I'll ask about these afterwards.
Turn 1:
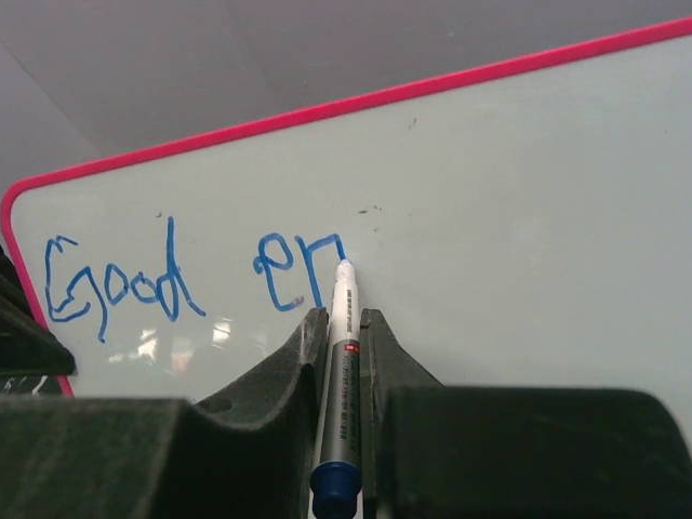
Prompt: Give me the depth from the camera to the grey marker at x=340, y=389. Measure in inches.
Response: I'd say 4.4 inches.

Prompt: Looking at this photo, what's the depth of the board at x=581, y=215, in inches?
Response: Somewhere near 6.8 inches.

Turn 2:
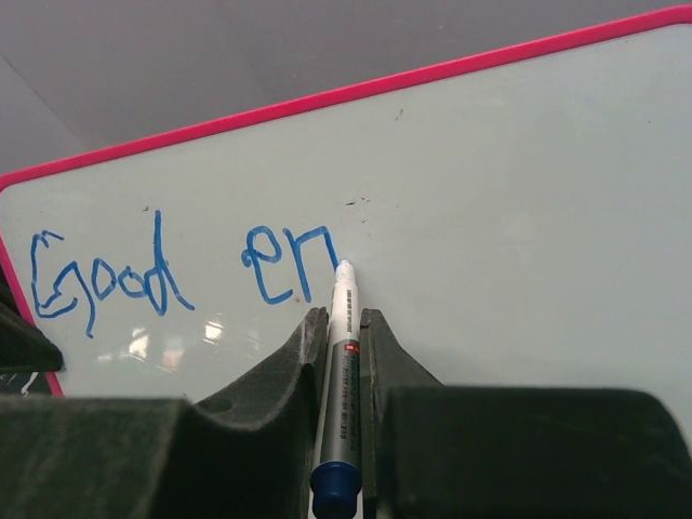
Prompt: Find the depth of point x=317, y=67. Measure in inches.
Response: 22.2 inches or so.

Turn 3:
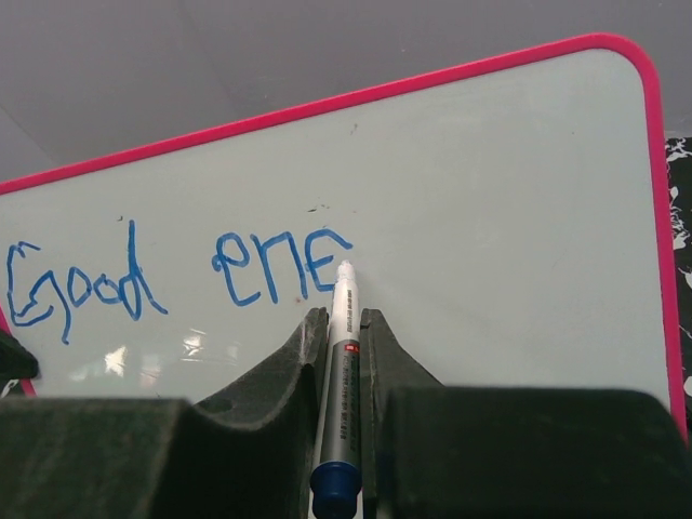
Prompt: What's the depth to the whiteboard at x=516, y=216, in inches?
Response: Roughly 7.8 inches.

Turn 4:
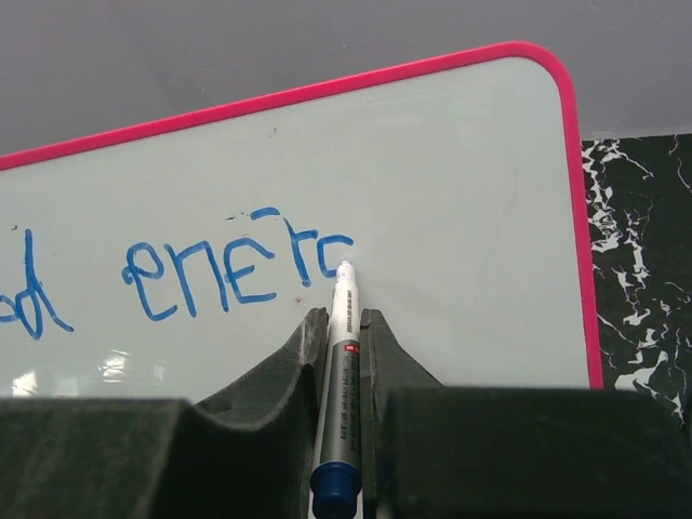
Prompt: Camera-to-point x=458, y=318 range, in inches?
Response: Roughly 7.8 inches.

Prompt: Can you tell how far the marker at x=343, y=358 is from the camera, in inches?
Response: 4.9 inches, roughly.

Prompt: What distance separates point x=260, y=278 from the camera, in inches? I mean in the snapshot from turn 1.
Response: That's 8.7 inches.

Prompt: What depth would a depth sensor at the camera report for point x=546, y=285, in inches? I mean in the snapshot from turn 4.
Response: Roughly 7.5 inches from the viewpoint.

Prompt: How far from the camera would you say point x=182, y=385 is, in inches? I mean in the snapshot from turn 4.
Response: Estimated at 9.0 inches.

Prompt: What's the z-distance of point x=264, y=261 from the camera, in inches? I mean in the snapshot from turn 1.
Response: The camera is 8.6 inches from point x=264, y=261.

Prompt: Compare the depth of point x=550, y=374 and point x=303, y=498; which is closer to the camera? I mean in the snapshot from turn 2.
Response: Point x=303, y=498 is closer.

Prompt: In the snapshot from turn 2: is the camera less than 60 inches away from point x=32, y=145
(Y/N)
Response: Y

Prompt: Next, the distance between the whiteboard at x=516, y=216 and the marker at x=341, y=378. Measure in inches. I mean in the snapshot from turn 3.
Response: Close to 4.8 inches.

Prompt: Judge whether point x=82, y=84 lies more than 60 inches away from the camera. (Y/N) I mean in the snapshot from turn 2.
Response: N

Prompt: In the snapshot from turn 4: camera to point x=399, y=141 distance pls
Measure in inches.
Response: It's about 7.4 inches away.

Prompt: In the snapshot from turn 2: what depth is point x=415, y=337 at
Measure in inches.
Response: 8.1 inches, roughly.

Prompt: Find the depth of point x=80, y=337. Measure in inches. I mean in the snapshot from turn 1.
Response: It's 10.3 inches away.

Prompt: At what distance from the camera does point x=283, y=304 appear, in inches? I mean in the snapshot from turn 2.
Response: Maybe 8.7 inches.

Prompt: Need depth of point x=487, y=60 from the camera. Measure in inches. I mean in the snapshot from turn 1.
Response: I'd estimate 18.9 inches.

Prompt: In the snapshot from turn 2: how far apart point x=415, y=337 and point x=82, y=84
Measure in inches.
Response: Around 29.1 inches.

